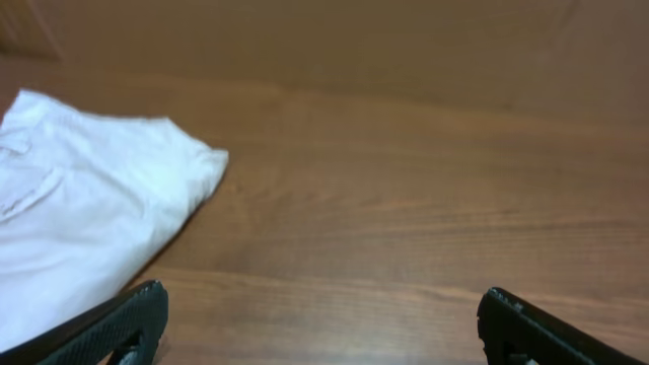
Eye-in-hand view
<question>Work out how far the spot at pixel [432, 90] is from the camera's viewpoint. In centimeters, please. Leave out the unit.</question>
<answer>59.3</answer>
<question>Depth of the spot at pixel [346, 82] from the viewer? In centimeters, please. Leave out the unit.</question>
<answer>58.2</answer>
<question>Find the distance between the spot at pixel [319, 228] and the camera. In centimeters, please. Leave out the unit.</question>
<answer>38.7</answer>
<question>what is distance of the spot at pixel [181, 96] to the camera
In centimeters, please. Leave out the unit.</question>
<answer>53.2</answer>
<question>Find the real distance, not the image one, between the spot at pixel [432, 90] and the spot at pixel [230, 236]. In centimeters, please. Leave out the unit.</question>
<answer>43.8</answer>
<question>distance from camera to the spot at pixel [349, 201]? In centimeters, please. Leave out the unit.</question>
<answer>42.1</answer>
